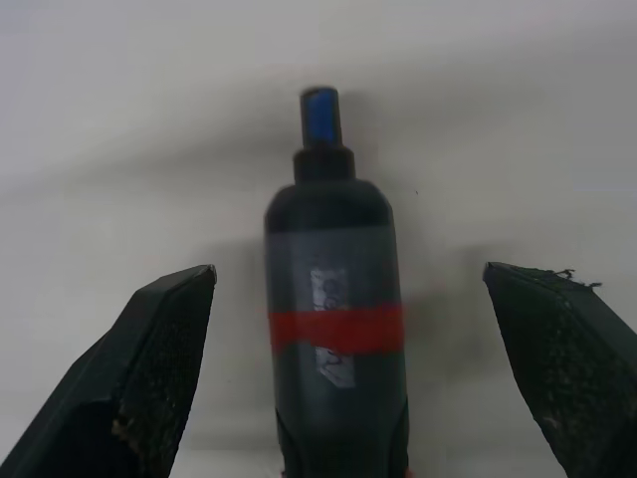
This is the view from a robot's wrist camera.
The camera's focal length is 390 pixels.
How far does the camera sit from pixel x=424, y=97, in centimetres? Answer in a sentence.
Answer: Looking through the camera, pixel x=424, y=97 is about 12.1 centimetres away.
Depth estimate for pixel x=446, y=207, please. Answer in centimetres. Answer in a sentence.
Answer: The distance from the camera to pixel x=446, y=207 is 11.8 centimetres.
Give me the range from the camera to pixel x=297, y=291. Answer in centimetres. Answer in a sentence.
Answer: The depth of pixel x=297, y=291 is 9.6 centimetres.
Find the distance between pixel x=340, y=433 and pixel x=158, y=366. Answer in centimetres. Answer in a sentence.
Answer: The vector from pixel x=340, y=433 to pixel x=158, y=366 has a length of 4.6 centimetres.
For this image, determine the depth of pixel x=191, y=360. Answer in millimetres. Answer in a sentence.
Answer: Seen from the camera, pixel x=191, y=360 lies at a depth of 84 millimetres.
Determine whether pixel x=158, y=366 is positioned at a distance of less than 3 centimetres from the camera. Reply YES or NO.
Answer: NO
